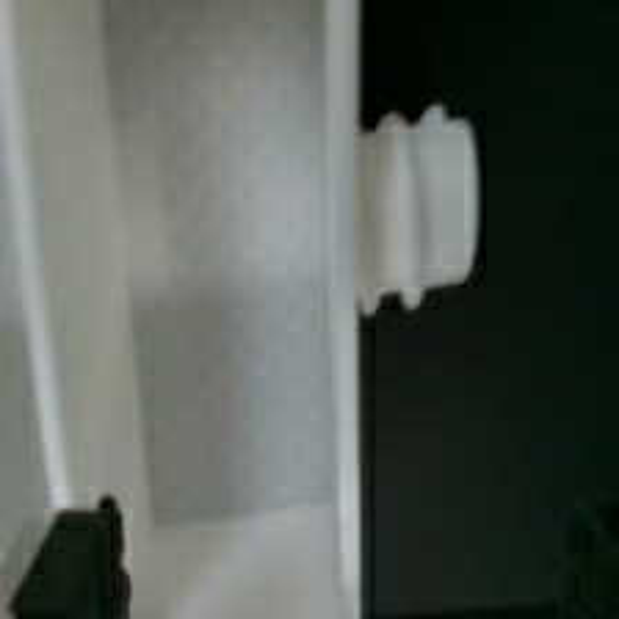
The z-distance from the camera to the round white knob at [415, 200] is 9.3 cm.
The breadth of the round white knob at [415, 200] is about 2.7 cm.
